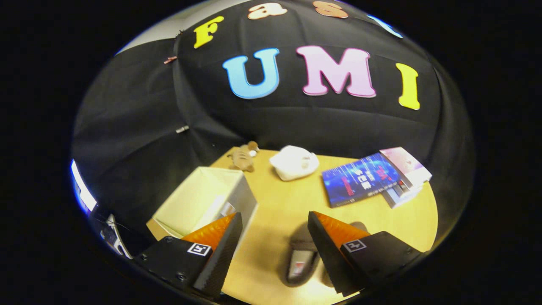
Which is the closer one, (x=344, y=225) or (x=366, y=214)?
(x=344, y=225)

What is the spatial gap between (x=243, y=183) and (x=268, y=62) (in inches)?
25.53

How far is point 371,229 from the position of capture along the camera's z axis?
0.273 metres

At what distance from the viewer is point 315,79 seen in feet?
1.716

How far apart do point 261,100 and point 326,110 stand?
33.8 cm

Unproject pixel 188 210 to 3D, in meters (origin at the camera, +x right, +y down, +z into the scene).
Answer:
(-0.292, 0.203, 0.374)

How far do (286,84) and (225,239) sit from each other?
702 mm

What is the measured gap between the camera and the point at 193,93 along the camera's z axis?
78.5 cm

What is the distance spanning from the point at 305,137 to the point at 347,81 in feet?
1.333

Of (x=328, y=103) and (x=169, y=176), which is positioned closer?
(x=328, y=103)

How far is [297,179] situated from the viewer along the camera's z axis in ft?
1.779

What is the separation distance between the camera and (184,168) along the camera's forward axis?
2.912 ft

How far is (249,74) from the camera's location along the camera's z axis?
1.979 ft

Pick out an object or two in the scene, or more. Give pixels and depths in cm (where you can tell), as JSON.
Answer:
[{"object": "blue book", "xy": [360, 180], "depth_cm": 39.0}, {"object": "grey shoe", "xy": [301, 260]}, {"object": "storage box", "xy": [203, 199], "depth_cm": 44.2}, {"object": "small brown soft toy", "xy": [242, 157], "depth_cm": 64.4}, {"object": "wooden table", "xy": [275, 211], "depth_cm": 41.9}]

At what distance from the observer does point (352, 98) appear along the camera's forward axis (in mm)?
515

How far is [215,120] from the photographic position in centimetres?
87.0

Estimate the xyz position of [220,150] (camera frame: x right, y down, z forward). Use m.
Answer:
(-0.412, -0.069, 1.002)
